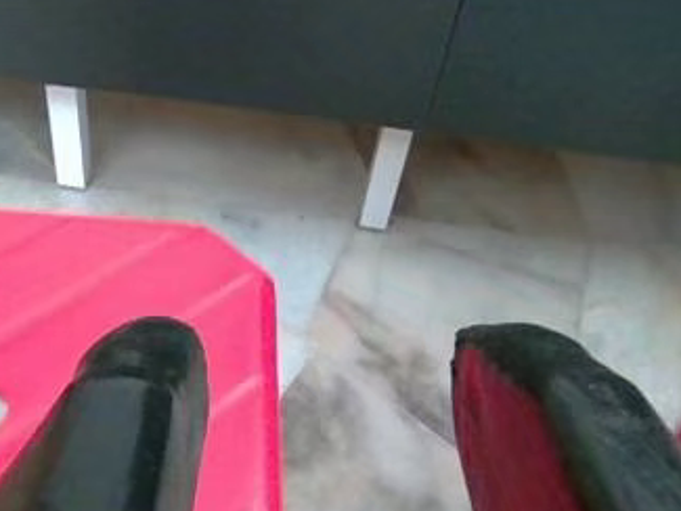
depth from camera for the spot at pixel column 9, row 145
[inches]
That's 45.7 in.
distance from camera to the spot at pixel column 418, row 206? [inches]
It's about 47.3 in away.
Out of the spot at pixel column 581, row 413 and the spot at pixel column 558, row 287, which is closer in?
Pretty sure it's the spot at pixel column 581, row 413.
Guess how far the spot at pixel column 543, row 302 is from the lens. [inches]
It's roughly 43.3 in from the lens.
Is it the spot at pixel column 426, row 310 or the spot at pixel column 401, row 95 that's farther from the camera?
It's the spot at pixel column 426, row 310.
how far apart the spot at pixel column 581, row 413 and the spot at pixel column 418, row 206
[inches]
It comes to 44.7 in.
